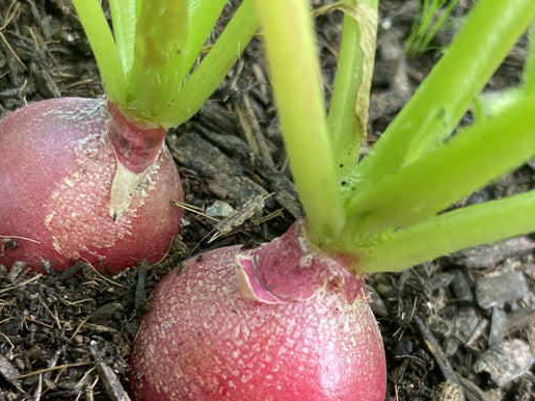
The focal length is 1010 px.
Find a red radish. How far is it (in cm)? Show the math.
Pixel: (261, 362)
Edges: (132, 382), (381, 345)
Size in pixels = √((381 - 132)² + (382 - 345)²) = 252 px
Real size ≈ 3.4 cm
Depth = focal length × real size / size in pixels = 1010 × 3.4 / 252 = 13.6 cm
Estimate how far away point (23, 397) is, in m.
0.14
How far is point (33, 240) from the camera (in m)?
0.15
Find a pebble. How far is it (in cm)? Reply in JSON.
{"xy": [505, 362], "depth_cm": 17.2}
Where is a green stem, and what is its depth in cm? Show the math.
Pixel: (213, 65)
Edges: (168, 127), (255, 4)
Size in pixels = √((255 - 168)² + (127 - 4)²) = 151 px
Real size ≈ 2.1 cm
Depth = focal length × real size / size in pixels = 1010 × 2.1 / 151 = 14.0 cm
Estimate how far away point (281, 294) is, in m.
0.14
